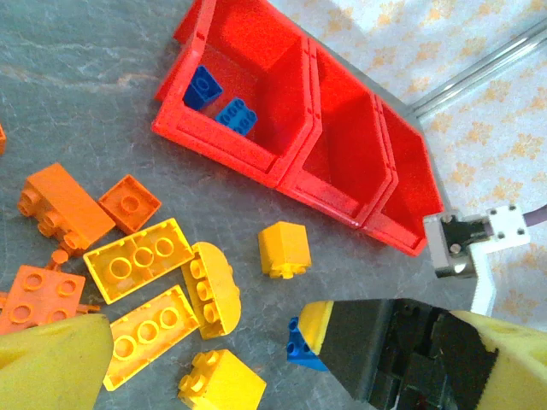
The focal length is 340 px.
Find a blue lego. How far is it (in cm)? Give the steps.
Location: (236, 115)
Endpoints: (226, 107), (249, 130)
Apparent size = √((249 − 226)² + (130 − 107)²) = 33 px
True size ≈ 3.0 cm
Distance from the camera = focal length × true size ÷ apparent size = 340 × 3.0 ÷ 33 = 30.9 cm
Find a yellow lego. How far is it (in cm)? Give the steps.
Location: (220, 383)
Endpoints: (181, 379), (261, 379)
Apparent size = 261 − 181 = 80 px
True size ≈ 5.1 cm
Distance from the camera = focal length × true size ÷ apparent size = 340 × 5.1 ÷ 80 = 21.7 cm
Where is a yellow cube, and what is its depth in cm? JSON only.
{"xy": [285, 258], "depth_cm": 27.9}
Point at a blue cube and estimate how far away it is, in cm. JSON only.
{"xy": [301, 354], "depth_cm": 25.3}
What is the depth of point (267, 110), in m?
0.359
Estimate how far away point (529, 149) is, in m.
0.647
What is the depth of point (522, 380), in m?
0.063
